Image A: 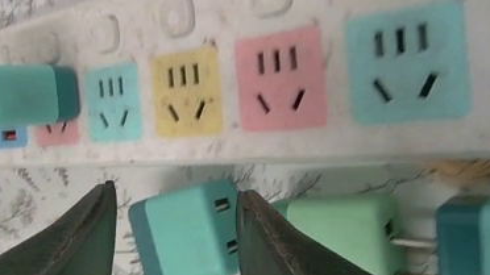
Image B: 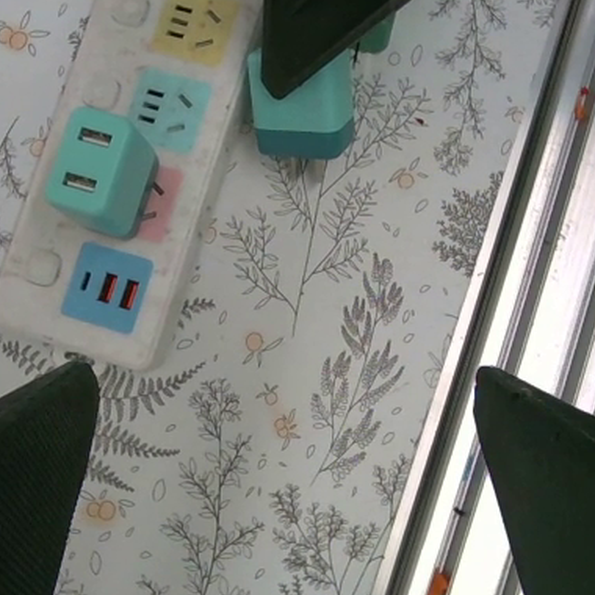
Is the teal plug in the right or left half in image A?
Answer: left
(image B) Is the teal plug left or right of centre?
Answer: left
